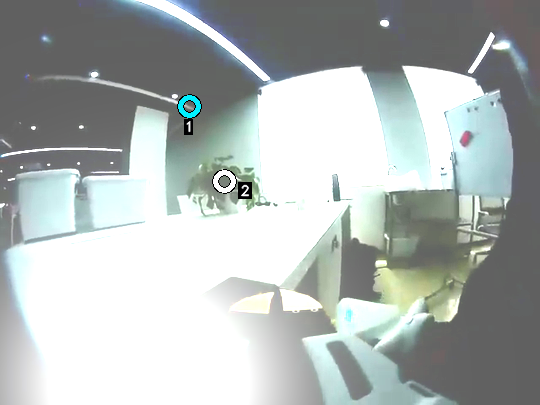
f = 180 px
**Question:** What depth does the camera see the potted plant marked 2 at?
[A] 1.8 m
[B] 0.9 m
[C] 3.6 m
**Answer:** B

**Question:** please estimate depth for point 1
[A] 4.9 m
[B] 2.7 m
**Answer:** B

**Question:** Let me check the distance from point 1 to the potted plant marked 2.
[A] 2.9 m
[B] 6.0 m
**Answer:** A

